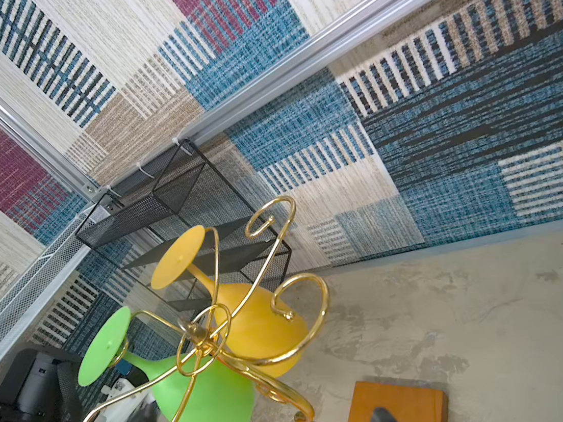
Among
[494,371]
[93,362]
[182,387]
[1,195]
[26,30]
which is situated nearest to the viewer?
[93,362]

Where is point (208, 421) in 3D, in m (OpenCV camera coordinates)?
(-0.075, 0.201, 0.332)

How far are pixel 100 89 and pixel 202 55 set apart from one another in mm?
228

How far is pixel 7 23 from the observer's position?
0.57 meters

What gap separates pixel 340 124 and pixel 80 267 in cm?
65.6

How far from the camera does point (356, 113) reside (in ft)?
1.74

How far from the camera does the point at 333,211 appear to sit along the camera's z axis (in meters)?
0.67

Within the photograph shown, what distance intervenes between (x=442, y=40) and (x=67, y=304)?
32.61 inches

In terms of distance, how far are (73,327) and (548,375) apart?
83.7 cm

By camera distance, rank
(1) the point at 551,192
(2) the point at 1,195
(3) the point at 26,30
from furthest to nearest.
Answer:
(2) the point at 1,195 → (3) the point at 26,30 → (1) the point at 551,192

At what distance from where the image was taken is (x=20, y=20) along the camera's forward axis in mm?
563

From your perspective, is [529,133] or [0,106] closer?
[529,133]

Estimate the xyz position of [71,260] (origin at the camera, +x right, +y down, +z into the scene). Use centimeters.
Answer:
(-45.5, 10.1, 71.1)

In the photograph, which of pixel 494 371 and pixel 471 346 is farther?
pixel 471 346

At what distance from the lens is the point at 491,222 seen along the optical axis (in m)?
0.58

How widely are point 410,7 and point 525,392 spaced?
40.7cm

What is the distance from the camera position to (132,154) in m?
0.71

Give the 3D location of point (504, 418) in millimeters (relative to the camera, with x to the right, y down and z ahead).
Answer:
(249, 219, 387)

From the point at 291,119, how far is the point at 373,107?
0.13 m

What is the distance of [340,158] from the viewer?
0.59 m

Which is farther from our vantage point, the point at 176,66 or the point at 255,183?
the point at 255,183

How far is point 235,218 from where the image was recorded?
0.76 metres

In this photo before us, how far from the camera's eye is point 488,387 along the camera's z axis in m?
0.42
